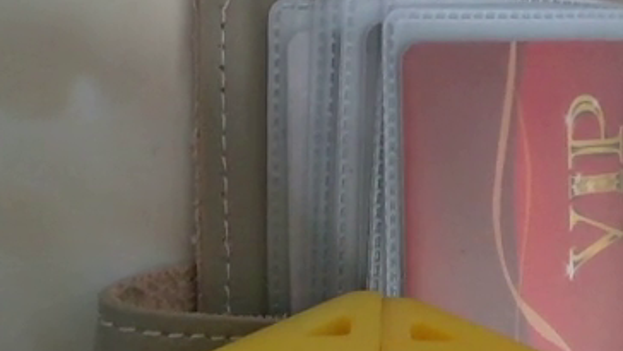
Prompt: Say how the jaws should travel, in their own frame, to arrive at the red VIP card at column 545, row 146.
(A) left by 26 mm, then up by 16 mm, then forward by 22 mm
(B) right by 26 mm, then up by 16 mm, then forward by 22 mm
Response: B

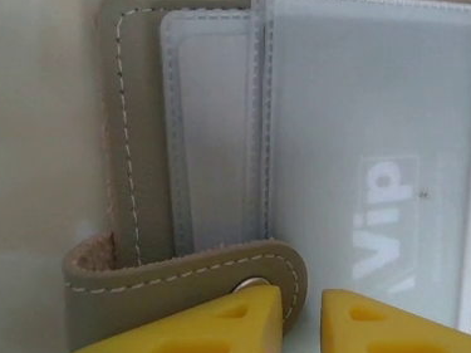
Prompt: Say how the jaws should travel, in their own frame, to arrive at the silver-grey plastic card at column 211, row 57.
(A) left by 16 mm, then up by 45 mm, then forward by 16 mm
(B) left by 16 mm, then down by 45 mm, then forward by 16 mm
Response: A

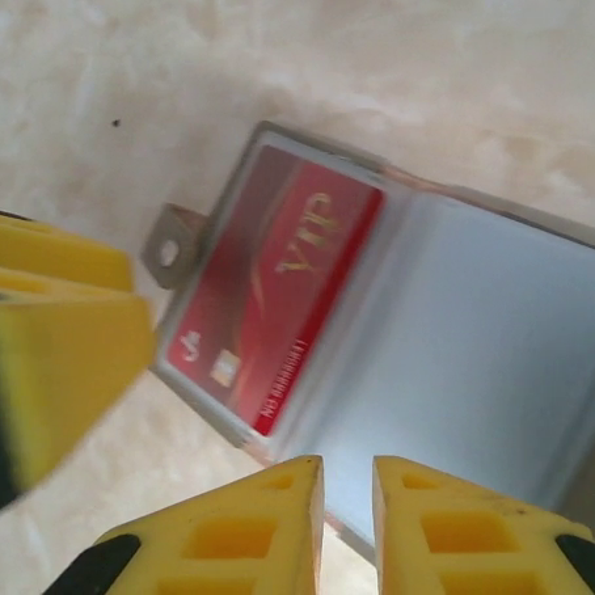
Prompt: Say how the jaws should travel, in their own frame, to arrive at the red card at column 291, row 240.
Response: Left by 18 mm, then up by 12 mm, then forward by 90 mm

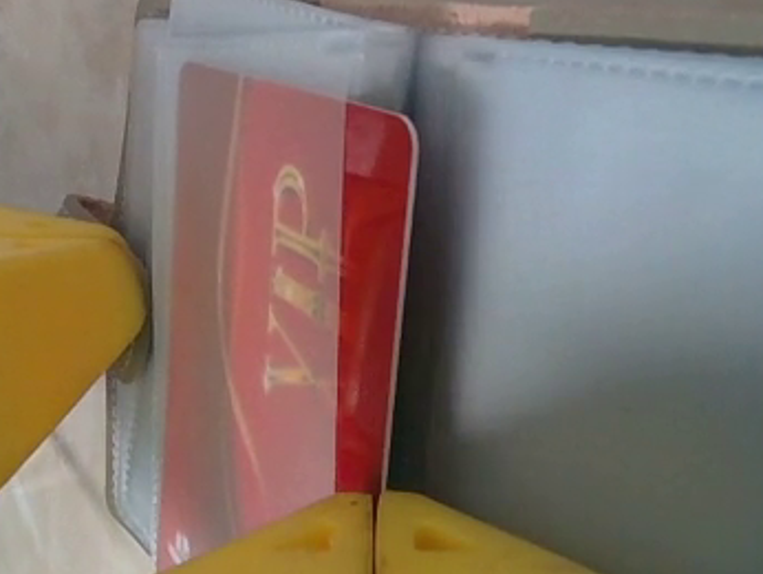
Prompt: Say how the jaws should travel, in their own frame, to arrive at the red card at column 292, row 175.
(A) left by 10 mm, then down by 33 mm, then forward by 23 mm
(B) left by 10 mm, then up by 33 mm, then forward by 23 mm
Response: B

